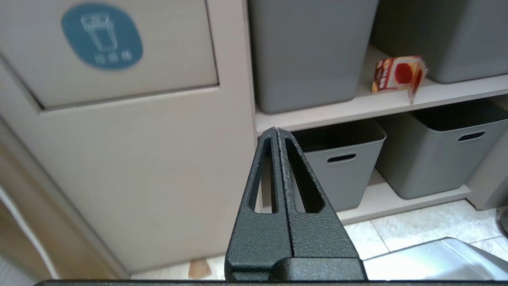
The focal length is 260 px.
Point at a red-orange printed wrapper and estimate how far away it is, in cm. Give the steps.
Location: (401, 72)
Edges: (376, 68), (421, 82)
Apparent span = sqrt((421 - 376)**2 + (82 - 68)**2) = 47 px
Physical span ~ 10.2 cm
Depth = focal length * physical span / apparent span = 260 * 10.2 / 47 = 56.4 cm
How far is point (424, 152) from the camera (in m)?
0.730
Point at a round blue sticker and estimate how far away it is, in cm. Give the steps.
Location: (101, 33)
Edges: (74, 50), (133, 21)
Apparent span = sqrt((133 - 74)**2 + (50 - 21)**2) = 66 px
Physical span ~ 9.8 cm
Depth = focal length * physical span / apparent span = 260 * 9.8 / 66 = 38.6 cm
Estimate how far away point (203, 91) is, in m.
0.455
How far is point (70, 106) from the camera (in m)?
0.431
